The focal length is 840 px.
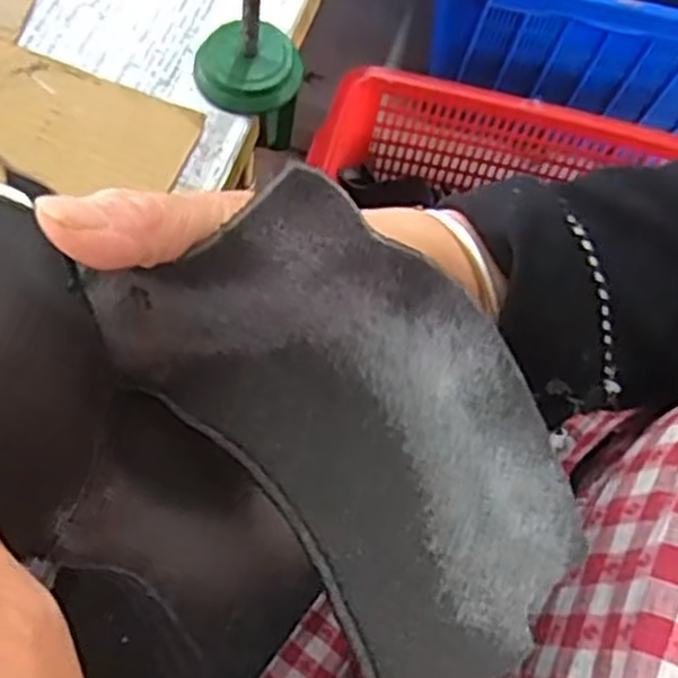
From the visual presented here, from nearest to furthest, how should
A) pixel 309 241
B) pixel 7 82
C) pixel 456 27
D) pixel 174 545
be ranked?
pixel 309 241, pixel 174 545, pixel 7 82, pixel 456 27

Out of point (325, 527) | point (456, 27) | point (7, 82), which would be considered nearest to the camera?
point (325, 527)

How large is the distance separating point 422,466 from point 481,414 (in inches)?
0.90

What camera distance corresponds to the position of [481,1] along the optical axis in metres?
1.083

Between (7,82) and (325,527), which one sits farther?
(7,82)

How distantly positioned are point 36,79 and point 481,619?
0.374m

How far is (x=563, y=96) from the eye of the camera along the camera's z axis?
1.222 meters

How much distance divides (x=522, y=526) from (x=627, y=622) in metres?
0.034

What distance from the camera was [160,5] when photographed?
0.488m

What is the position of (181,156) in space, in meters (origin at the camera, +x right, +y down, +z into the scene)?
(-0.087, -0.101, 0.448)

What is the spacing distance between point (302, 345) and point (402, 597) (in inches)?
3.00

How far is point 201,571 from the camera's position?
0.308 meters

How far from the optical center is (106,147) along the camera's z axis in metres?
0.437

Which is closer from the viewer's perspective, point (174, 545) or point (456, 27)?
point (174, 545)

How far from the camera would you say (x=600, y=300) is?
0.994 feet

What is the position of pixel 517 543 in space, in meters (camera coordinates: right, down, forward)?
(0.048, 0.055, 0.241)

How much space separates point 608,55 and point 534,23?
0.398ft

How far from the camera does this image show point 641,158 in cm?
117.9

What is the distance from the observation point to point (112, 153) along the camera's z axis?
0.435m

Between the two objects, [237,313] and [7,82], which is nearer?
[237,313]

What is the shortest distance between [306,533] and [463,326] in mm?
76

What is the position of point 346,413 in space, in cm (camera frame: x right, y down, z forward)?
(0.2, 2.2, 26.2)

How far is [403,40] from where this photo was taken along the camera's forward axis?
148.2cm
